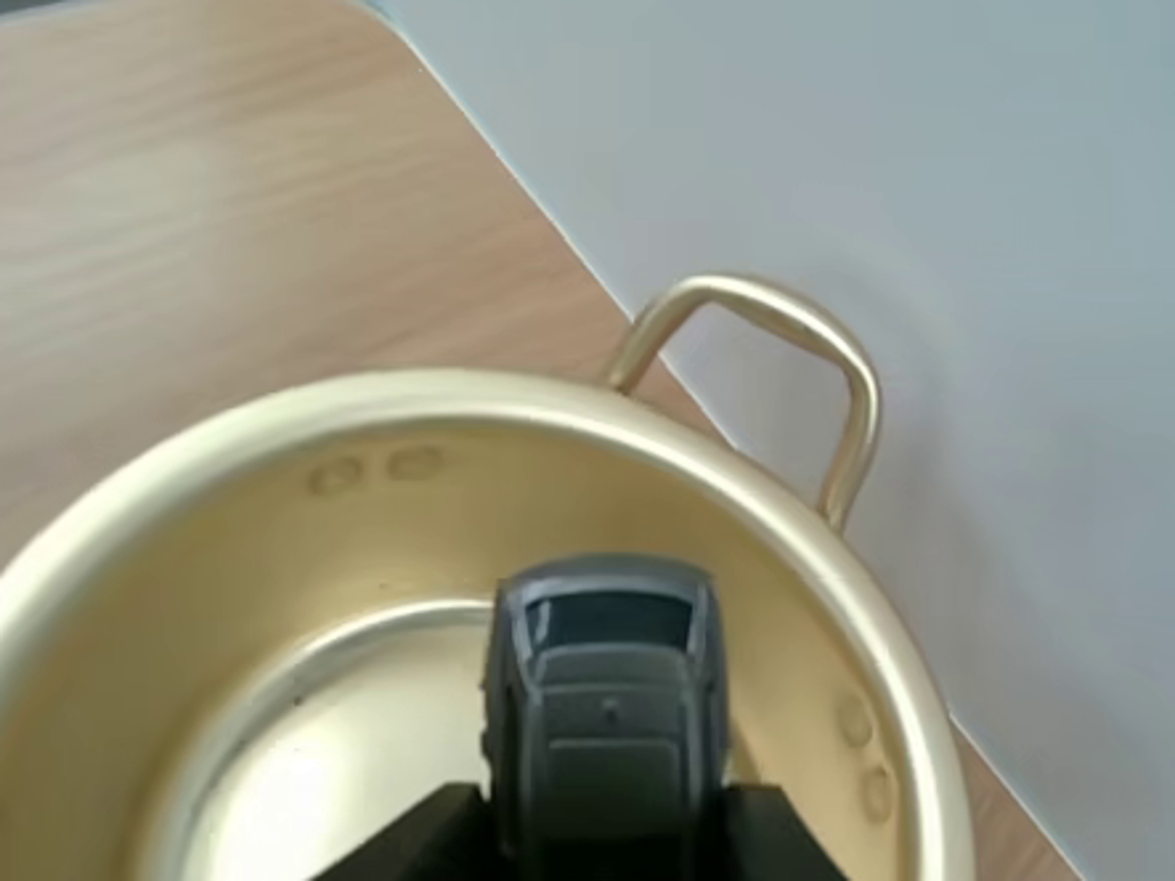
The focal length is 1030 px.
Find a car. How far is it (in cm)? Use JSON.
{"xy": [608, 815], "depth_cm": 10.7}
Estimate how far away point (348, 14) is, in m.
0.321
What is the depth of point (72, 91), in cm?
28.1
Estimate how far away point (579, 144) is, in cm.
27.6
